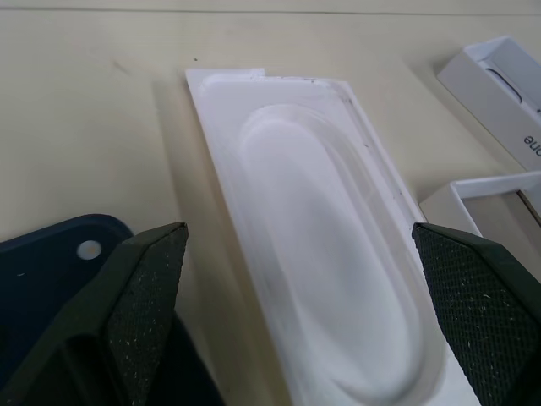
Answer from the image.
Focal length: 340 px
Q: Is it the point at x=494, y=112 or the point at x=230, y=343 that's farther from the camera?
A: point at x=494, y=112
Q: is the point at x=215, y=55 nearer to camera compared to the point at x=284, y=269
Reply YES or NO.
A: NO
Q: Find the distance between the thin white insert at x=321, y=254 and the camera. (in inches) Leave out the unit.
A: 5.7
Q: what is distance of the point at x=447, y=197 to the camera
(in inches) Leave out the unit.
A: 6.7
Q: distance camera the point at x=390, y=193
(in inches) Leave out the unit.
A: 7.1
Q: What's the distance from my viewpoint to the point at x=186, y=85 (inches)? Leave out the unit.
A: 6.8
